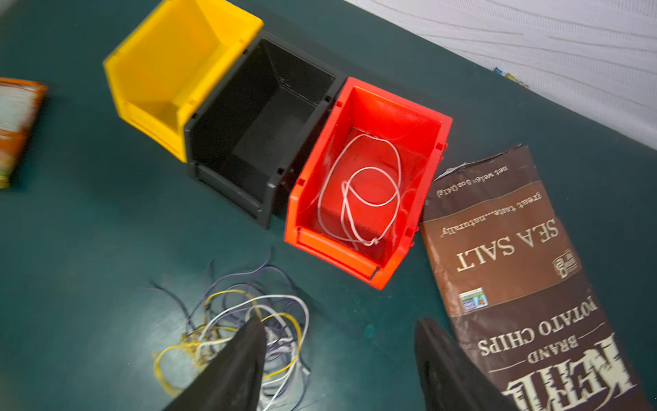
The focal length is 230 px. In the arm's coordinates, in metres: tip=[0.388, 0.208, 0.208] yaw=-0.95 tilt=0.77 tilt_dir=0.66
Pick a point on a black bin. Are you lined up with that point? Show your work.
Black bin: at (252, 132)
Where the gripper would land, going straight down: (343, 297)
Offset right in the picture: about -0.130 m
Offset up in the picture: about 0.203 m
Picture right, in the arm's axes = (cos(yaw), sin(yaw)) = (cos(-0.95), sin(-0.95)) = (0.582, -0.813)
Picture up, in the arm's axes = (-sin(yaw), cos(yaw)) = (0.813, 0.582)
Move = offset right * picture right + offset up * picture up = -0.130 * (0.582, -0.813) + 0.203 * (0.813, 0.582) = (0.089, 0.224) m
New position = tip + move = (0.388, 0.208) + (0.089, 0.224) = (0.477, 0.432) m
Distance to move = sqrt(0.089^2 + 0.224^2) = 0.241 m
Lined up (within 0.02 m)? 0.241 >= 0.02, so no
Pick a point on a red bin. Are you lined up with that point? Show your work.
Red bin: at (373, 116)
Where the gripper would land, going straight down: (343, 297)
Offset right in the picture: about 0.036 m
Offset up in the picture: about 0.198 m
Picture right, in the arm's axes = (cos(yaw), sin(yaw)) = (cos(-0.95), sin(-0.95)) = (0.582, -0.813)
Picture up, in the arm's axes = (-sin(yaw), cos(yaw)) = (0.813, 0.582)
Move = offset right * picture right + offset up * picture up = 0.036 * (0.582, -0.813) + 0.198 * (0.813, 0.582) = (0.182, 0.086) m
New position = tip + move = (0.388, 0.208) + (0.182, 0.086) = (0.570, 0.294) m
Distance to move = sqrt(0.182^2 + 0.086^2) = 0.201 m
Lined up (within 0.02 m)? 0.201 >= 0.02, so no
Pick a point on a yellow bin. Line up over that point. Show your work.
Yellow bin: at (172, 60)
Where the gripper would land, going straight down: (343, 297)
Offset right in the picture: about -0.227 m
Offset up in the picture: about 0.272 m
Picture right, in the arm's axes = (cos(yaw), sin(yaw)) = (cos(-0.95), sin(-0.95)) = (0.582, -0.813)
Picture up, in the arm's axes = (-sin(yaw), cos(yaw)) = (0.813, 0.582)
Move = offset right * picture right + offset up * picture up = -0.227 * (0.582, -0.813) + 0.272 * (0.813, 0.582) = (0.089, 0.343) m
New position = tip + move = (0.388, 0.208) + (0.089, 0.343) = (0.477, 0.551) m
Distance to move = sqrt(0.089^2 + 0.343^2) = 0.354 m
Lined up before moving (within 0.02 m)? 0.354 >= 0.02, so no
